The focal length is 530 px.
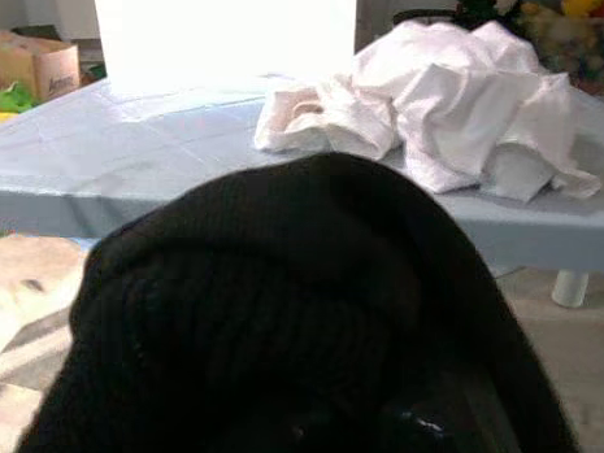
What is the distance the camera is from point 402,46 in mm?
480

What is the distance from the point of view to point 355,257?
63mm

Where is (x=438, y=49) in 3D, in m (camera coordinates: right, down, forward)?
(0.113, -0.147, 0.449)

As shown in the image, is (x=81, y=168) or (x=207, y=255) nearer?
(x=207, y=255)

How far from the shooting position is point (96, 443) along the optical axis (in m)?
0.059

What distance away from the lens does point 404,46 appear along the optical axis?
1.561 feet

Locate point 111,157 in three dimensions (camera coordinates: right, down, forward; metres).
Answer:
(-0.177, -0.064, 0.486)

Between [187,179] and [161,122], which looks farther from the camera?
[161,122]

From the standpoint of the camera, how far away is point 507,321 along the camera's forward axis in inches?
3.25

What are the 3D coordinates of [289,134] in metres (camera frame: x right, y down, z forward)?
(-0.013, -0.085, 0.494)

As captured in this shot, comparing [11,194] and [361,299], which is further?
[11,194]

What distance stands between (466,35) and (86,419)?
49.2cm

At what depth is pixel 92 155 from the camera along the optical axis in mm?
490

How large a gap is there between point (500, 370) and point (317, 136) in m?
0.429

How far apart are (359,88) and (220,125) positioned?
0.164 m

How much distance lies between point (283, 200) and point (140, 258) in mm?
19

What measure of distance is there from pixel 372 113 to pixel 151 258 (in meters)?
0.438

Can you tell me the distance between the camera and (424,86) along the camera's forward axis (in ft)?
1.374

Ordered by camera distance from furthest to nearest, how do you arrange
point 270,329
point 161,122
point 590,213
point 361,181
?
point 161,122, point 590,213, point 361,181, point 270,329

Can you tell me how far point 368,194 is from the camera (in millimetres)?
78

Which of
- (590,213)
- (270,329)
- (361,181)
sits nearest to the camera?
(270,329)

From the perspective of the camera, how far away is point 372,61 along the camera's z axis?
49.9 centimetres

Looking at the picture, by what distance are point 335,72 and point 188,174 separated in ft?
0.598
